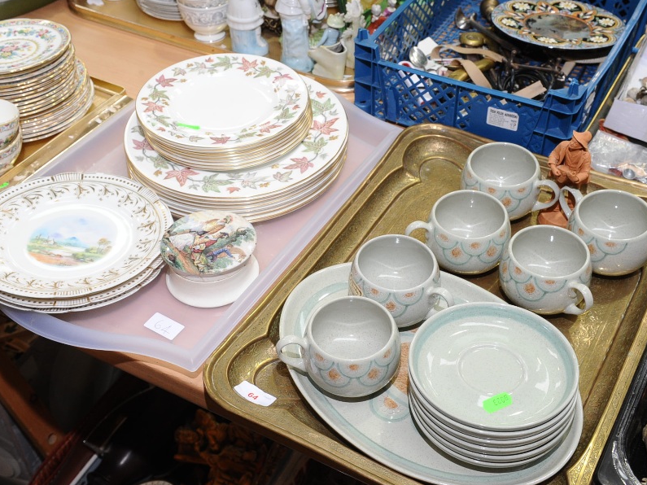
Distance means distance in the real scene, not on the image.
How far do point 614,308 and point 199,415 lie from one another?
920 millimetres

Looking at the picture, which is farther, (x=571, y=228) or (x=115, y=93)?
(x=115, y=93)

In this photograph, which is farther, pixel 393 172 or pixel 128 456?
pixel 128 456

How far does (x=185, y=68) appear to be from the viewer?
1.33 metres

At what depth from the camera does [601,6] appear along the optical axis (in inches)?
62.1

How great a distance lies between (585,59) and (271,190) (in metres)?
0.74

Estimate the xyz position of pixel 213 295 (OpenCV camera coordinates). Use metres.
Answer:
(-0.16, 0.08, 1.02)

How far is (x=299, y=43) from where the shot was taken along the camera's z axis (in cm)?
145

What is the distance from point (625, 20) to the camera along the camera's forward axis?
5.01 feet

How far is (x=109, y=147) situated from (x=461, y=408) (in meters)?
0.88

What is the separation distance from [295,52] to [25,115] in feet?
1.81

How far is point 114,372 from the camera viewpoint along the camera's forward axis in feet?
5.73

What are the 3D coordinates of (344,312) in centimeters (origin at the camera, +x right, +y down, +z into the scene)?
(3, 9, 89)

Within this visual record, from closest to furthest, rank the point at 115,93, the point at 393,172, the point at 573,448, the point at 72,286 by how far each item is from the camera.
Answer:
the point at 573,448 → the point at 72,286 → the point at 393,172 → the point at 115,93

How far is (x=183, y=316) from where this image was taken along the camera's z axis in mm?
1023

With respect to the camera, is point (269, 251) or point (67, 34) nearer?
point (269, 251)

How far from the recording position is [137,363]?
98cm

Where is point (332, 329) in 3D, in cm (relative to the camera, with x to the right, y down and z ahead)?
(1, 11, 90)

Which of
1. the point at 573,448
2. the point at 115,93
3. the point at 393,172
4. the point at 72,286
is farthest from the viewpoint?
the point at 115,93

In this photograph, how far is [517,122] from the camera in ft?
3.92

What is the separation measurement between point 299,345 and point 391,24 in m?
0.76

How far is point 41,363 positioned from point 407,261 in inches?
42.1

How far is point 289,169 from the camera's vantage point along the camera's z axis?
1.15 meters
